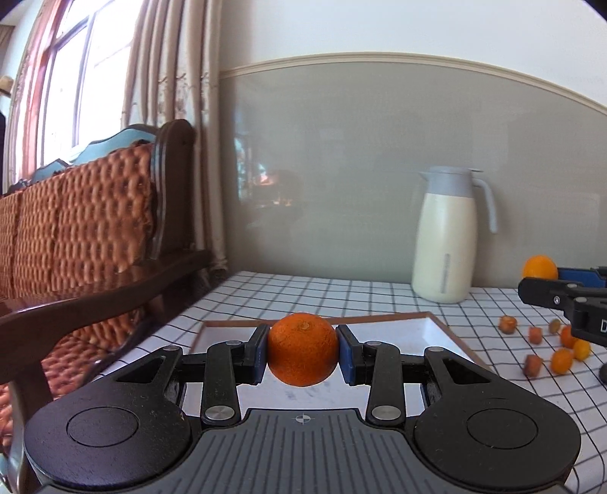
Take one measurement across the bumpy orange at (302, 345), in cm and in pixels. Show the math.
Actual size ~ 3.4 cm
Endpoints: (302, 312), (302, 386)
Size in the image = 386 - 312 = 74 px
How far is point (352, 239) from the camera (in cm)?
70.1
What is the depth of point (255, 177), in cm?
72.2
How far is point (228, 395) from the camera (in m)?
0.068
